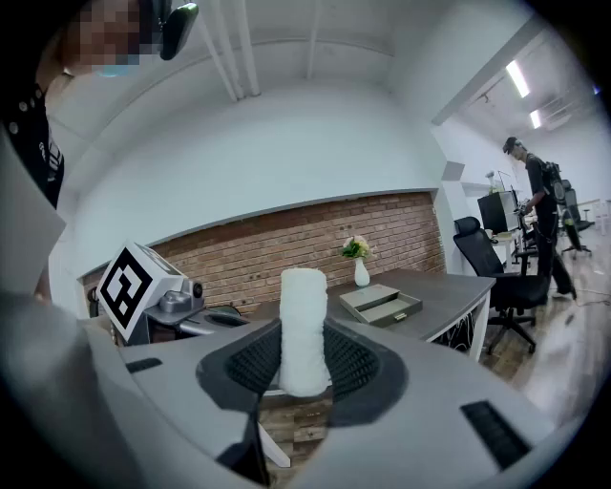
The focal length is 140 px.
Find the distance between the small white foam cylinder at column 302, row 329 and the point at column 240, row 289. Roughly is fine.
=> approx. 1094 millimeters
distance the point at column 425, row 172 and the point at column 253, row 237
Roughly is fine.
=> approx. 1777 millimeters
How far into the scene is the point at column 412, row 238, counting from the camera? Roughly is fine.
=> approx. 1202 millimeters
